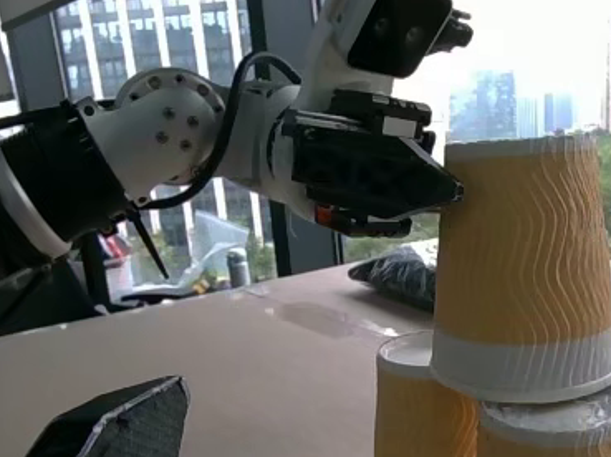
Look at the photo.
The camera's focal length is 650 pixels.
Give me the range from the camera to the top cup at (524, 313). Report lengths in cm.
The top cup at (524, 313) sits about 20.5 cm away.
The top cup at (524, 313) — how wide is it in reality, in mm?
57 mm
